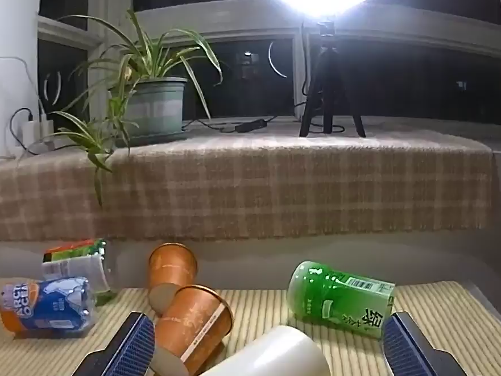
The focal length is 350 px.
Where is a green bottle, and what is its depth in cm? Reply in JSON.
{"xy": [350, 302], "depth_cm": 36.3}
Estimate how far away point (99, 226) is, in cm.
50.0
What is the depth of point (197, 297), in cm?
34.1
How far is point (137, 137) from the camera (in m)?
0.569
